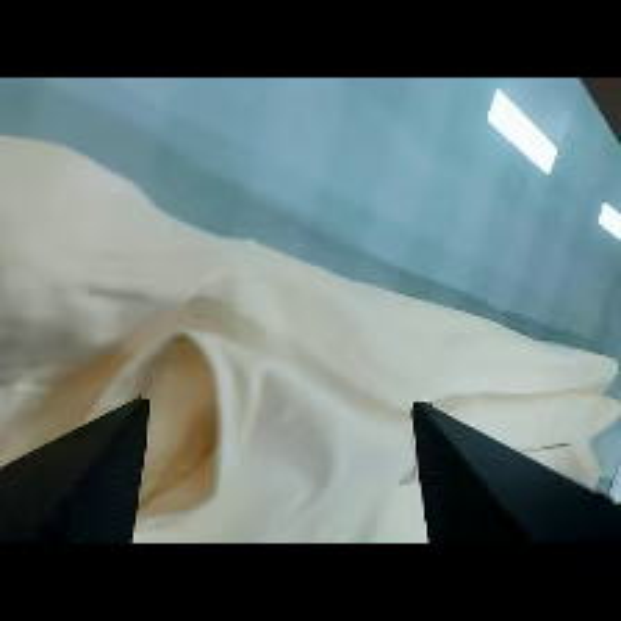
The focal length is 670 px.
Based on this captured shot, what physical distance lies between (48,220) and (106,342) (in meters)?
0.044

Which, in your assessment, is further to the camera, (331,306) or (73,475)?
(331,306)

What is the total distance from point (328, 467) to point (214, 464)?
0.279 ft

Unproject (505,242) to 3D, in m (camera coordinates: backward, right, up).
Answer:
(-0.408, 0.133, 0.048)

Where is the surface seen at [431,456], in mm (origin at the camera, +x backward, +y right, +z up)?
(-107, 23, -22)

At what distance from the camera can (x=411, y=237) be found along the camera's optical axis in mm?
326

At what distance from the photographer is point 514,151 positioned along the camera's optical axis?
383mm

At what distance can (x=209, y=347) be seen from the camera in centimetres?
24.1

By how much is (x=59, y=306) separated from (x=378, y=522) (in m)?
0.259

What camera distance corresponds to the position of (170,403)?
0.237m

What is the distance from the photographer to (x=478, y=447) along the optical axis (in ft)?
0.317

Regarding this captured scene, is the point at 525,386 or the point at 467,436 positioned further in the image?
the point at 525,386

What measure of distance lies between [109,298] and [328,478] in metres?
0.173

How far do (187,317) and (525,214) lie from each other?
0.886ft

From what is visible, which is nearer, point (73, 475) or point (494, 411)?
point (73, 475)

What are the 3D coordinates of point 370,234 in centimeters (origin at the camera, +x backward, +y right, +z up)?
(-29.9, 3.6, 3.9)

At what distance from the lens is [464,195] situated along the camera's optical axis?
1.160 ft

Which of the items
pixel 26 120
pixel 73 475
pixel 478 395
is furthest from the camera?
pixel 478 395

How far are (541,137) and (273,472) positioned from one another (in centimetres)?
26.5

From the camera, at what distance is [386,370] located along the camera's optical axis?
34.3cm

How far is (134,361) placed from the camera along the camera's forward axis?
0.716ft

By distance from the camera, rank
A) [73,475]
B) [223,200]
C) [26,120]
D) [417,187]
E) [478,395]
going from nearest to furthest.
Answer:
[73,475]
[26,120]
[223,200]
[417,187]
[478,395]

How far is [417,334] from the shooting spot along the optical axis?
355 mm
